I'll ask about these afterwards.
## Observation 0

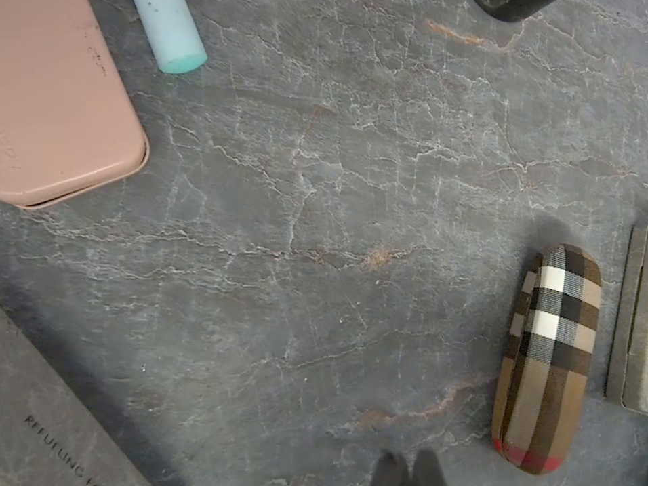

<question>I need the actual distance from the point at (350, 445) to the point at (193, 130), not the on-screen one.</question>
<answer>about 20.7 cm</answer>
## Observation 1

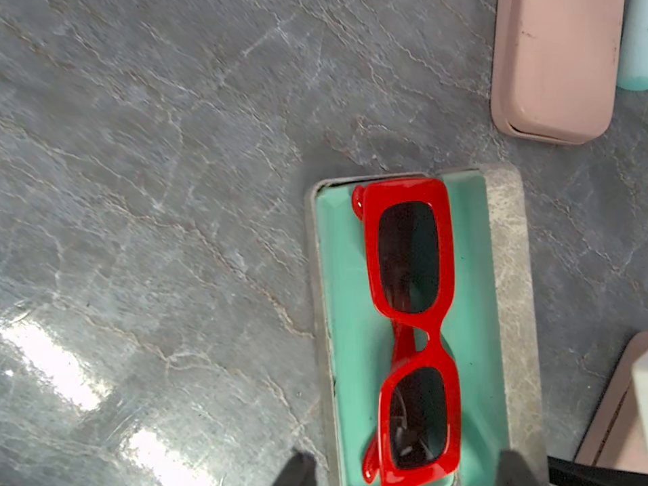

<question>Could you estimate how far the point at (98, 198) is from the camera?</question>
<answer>about 21.3 cm</answer>
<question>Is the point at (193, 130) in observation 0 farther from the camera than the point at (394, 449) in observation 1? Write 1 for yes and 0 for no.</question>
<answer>1</answer>
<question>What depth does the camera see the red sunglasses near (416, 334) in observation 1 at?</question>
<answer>about 19.9 cm</answer>
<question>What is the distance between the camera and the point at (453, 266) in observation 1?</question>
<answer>about 18.8 cm</answer>
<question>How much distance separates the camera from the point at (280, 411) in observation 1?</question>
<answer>about 23.7 cm</answer>
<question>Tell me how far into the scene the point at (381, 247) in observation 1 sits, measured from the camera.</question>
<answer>about 19.2 cm</answer>
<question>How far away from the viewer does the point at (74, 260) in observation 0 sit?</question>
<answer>about 25.5 cm</answer>
